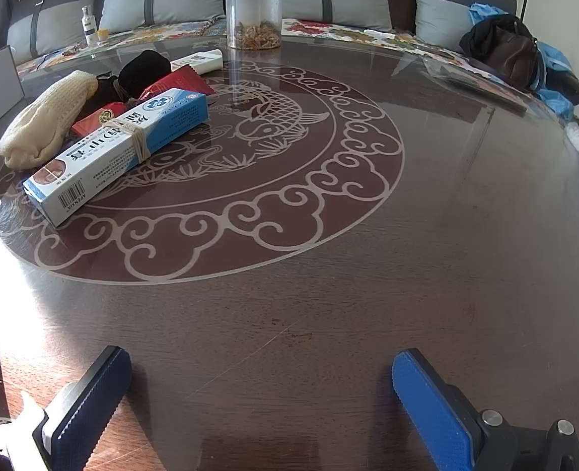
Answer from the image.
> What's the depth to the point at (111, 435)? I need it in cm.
It's 8.3 centimetres away.
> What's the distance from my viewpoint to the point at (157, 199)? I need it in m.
I'd say 0.166 metres.
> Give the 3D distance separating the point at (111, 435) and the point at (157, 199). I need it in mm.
127 millimetres or so.
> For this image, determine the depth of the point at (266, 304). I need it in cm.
12.8 centimetres.
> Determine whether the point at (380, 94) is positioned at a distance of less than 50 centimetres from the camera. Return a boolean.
true
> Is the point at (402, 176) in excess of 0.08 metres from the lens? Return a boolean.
true
